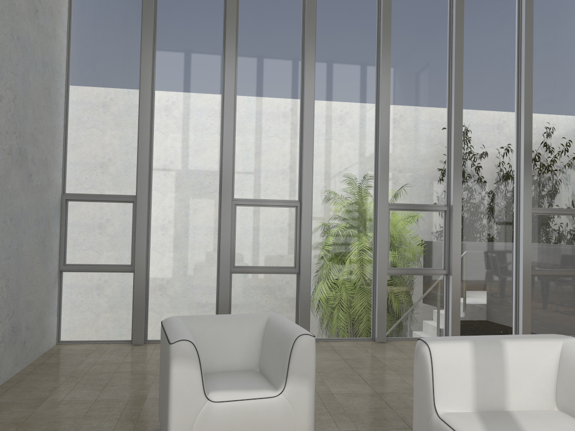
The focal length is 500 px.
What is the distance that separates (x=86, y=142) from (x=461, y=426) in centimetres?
471

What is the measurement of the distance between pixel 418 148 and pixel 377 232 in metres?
1.15

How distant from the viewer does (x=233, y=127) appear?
5.67m

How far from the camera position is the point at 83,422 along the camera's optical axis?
3.25 metres

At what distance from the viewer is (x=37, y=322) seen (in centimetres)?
474

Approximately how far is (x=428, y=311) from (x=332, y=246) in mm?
1420

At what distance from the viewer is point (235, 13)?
5.63 m

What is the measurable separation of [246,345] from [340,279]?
278 cm

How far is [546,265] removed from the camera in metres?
6.23

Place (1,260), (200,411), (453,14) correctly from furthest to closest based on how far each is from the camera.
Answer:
(453,14) → (1,260) → (200,411)

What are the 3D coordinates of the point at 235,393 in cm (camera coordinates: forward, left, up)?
(274, 29, -98)

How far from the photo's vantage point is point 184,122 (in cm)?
563

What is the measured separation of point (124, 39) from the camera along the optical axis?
5558 mm

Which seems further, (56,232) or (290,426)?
(56,232)

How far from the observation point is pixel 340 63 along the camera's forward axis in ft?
19.4

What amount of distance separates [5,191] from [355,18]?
4.24 m

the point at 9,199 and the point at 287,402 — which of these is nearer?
the point at 287,402

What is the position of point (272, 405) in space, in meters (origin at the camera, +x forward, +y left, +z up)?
(2.73, 0.08, -1.04)

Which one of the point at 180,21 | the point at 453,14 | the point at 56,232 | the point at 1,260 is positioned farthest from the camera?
the point at 453,14

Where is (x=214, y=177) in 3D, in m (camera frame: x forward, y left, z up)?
(5.67, 0.83, 0.44)

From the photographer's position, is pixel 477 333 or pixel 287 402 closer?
pixel 287 402

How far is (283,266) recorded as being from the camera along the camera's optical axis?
575 cm

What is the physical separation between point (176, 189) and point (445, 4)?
3.97m
